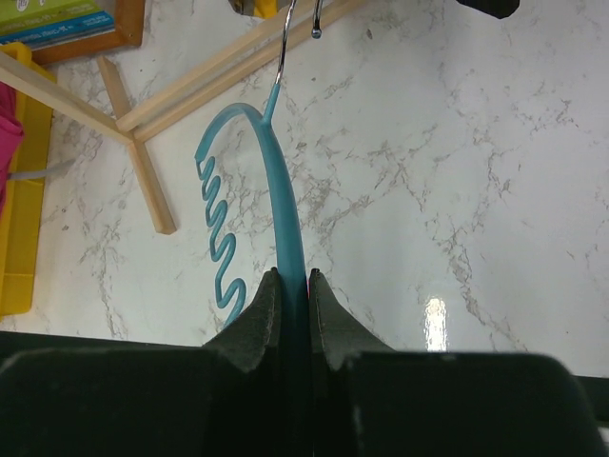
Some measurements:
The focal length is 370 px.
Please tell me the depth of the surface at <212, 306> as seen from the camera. 42.0 cm
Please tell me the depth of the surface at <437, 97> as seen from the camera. 39.0 cm
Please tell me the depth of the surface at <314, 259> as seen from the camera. 39.7 cm
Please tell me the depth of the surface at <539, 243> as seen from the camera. 34.2 cm
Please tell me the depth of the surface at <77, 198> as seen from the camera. 49.9 cm
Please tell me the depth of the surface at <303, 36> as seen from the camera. 44.1 cm
